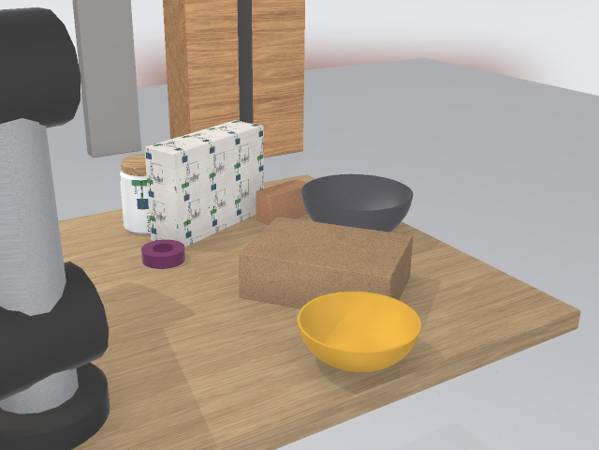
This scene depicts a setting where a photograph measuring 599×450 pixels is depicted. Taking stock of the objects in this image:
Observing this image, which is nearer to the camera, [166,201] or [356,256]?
[356,256]

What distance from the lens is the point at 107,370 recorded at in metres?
0.82

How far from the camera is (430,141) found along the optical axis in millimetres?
4371

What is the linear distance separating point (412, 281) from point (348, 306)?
6.67 inches

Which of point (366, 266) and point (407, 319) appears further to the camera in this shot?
point (366, 266)

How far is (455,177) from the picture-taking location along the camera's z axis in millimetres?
3735

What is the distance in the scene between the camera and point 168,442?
70.6 centimetres

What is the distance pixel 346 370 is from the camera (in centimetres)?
80.1

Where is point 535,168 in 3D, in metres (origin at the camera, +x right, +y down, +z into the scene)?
(1.250, -0.300, 3.898)

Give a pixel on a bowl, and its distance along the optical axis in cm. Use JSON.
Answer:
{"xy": [358, 330], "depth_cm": 88.7}

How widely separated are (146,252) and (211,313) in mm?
182

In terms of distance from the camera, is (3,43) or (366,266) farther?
(366,266)

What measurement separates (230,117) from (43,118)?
3.24 m

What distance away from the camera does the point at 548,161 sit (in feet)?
13.16

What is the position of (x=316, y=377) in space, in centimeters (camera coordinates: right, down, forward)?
(1.9, 16.7, 81.1)

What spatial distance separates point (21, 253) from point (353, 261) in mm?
434

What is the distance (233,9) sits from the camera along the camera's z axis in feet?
11.91

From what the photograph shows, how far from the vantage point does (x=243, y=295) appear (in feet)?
3.21
